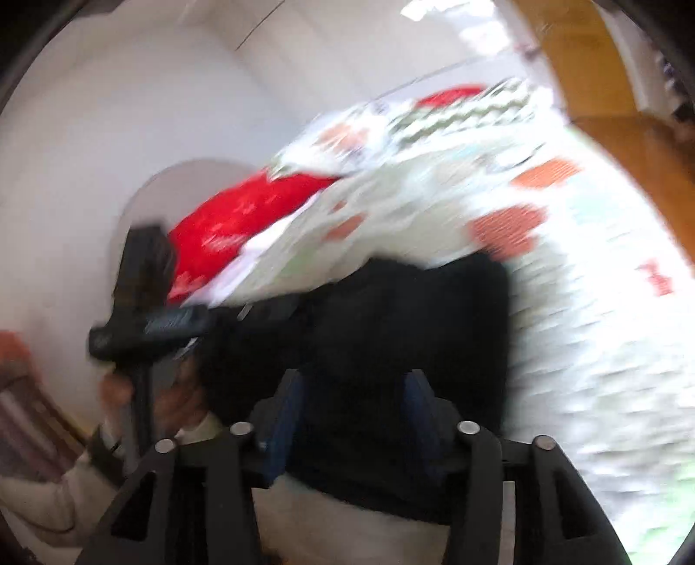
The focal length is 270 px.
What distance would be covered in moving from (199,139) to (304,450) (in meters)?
2.180

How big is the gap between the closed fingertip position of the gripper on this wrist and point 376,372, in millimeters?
51

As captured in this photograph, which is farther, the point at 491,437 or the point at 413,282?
the point at 413,282

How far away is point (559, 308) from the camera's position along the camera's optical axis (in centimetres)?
14.3

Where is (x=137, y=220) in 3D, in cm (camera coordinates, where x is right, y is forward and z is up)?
(-131.4, 122.2, 54.7)

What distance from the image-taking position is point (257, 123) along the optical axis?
72.83 inches

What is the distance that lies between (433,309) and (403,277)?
5.3 cm

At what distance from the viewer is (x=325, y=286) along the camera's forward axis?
296mm

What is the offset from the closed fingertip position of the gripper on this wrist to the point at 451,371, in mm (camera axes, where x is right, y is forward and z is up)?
(61, 22, -2)

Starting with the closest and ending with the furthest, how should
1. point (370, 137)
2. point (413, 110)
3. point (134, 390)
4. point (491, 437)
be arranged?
point (491, 437)
point (134, 390)
point (413, 110)
point (370, 137)

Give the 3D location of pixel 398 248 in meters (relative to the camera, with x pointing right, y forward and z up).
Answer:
(0.059, 0.313, 0.072)

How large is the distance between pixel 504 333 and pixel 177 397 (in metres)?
0.261

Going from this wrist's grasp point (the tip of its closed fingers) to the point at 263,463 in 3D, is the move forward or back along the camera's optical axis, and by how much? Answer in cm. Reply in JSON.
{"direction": "back", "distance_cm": 6.3}

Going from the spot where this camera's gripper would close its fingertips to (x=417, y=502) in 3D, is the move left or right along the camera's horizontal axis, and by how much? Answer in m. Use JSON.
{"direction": "right", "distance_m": 0.034}

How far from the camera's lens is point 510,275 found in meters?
0.180

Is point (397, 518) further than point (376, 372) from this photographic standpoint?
No

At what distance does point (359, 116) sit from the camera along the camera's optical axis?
0.744 metres

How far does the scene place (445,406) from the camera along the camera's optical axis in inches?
3.43

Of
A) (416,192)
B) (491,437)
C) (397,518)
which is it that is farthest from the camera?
(416,192)

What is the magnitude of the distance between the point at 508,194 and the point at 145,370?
405 mm

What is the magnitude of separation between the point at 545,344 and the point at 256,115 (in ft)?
8.598

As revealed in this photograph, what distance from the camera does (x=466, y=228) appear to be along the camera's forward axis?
259 millimetres

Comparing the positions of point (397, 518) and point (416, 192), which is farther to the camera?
point (416, 192)

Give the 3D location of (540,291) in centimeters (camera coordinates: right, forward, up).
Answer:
(14.1, 16.2, 1.3)

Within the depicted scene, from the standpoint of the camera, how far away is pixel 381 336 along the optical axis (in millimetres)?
193

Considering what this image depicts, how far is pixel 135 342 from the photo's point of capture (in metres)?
0.136
